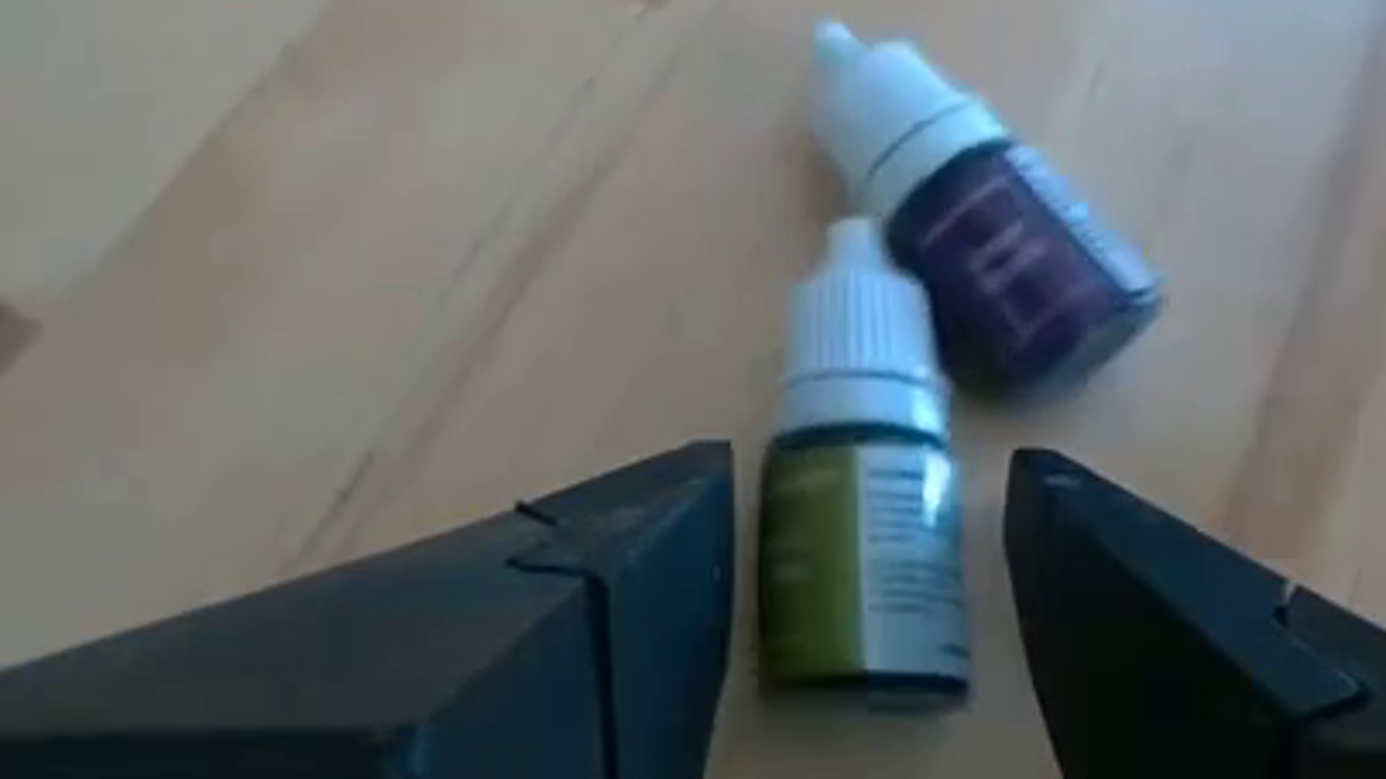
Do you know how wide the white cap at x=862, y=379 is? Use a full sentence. From the image, the width of the white cap at x=862, y=379 is estimated at 1.4 cm.
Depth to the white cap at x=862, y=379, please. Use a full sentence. The camera's distance to the white cap at x=862, y=379 comes out to 10.4 cm.
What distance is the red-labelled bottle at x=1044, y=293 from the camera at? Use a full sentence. The distance between the lens and the red-labelled bottle at x=1044, y=293 is 10.7 cm.
